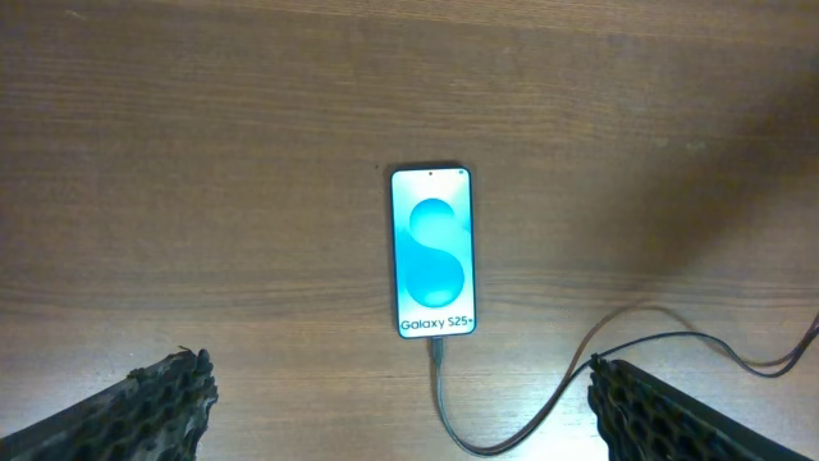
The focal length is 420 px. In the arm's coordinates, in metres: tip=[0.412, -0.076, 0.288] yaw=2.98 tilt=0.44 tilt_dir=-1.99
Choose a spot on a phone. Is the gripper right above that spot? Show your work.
Phone: pixel (430, 191)
Going straight down, the gripper lands at: (371, 256)
Offset right in the image: about 0.054 m
Offset up in the image: about 0.060 m
Image right, in the arm's axes = (cos(yaw), sin(yaw)) = (cos(2.98), sin(2.98)) = (-0.987, 0.161)
Image up, in the arm's axes = (-sin(yaw), cos(yaw)) = (-0.161, -0.987)
Move = offset right * image right + offset up * image up = 0.054 * (-0.987, 0.161) + 0.060 * (-0.161, -0.987) = (-0.063, -0.051) m
Target = tip + move = (0.412, -0.076) + (-0.063, -0.051) = (0.349, -0.127) m
Length of the move = sqrt((-0.063)^2 + (-0.051)^2) = 0.081 m
Lined up (within 0.02 m)? 0.081 >= 0.02, so no
